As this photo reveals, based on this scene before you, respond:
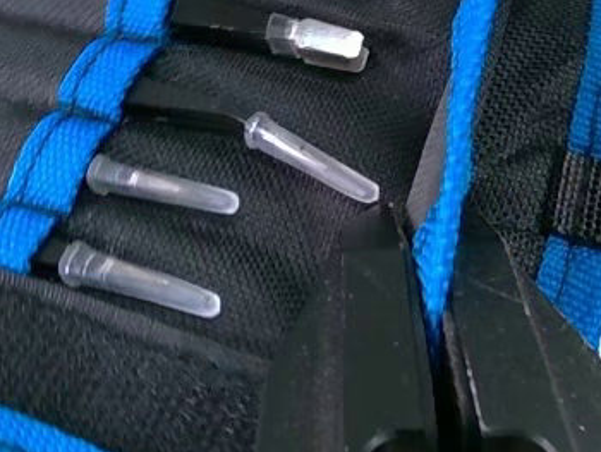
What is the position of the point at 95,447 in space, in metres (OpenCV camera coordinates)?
(-0.027, 0.029, 0.092)

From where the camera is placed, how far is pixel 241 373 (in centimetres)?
9.5

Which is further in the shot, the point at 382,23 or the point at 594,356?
the point at 382,23

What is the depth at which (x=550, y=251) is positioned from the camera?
3.96 inches

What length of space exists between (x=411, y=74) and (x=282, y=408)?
7.2 centimetres

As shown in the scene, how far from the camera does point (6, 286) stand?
0.104 m

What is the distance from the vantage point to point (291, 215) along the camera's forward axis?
0.107 metres

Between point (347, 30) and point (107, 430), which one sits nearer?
point (107, 430)

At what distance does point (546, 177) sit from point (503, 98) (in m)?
0.015

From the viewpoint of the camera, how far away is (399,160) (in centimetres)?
11.0

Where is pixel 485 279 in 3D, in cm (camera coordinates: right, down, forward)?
(2.0, 0.6, 7.3)

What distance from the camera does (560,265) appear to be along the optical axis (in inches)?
3.93

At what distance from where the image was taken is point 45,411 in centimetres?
9.6

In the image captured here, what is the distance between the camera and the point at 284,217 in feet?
0.351

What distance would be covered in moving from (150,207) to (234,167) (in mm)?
15

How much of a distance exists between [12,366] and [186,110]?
0.047 metres

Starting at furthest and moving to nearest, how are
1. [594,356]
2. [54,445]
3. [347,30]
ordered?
[347,30] > [54,445] > [594,356]

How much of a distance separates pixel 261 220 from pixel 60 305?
3.2 cm

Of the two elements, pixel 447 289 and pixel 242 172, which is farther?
pixel 242 172

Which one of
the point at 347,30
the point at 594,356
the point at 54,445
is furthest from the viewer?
the point at 347,30

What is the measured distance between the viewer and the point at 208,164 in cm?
11.2

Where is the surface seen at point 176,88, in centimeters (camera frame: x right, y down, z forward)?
(-2.2, -2.4, 11.7)
